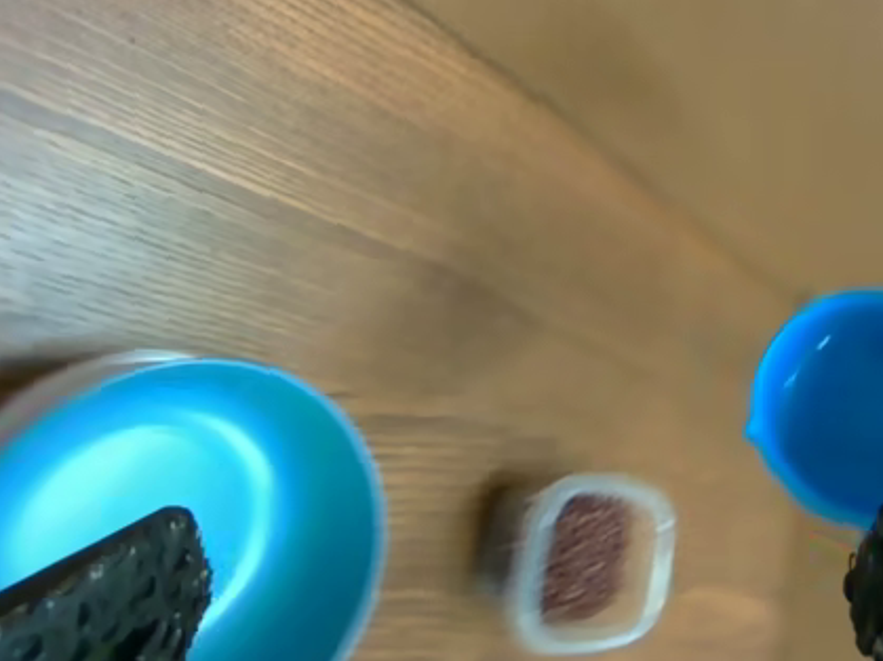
[INFO] the blue bowl @ x=205, y=436 sideways correction: left by 16.1 centimetres
[INFO] forward gap from the jaw tips along the gripper's axis to the blue bowl @ x=205, y=436: 19.3 centimetres
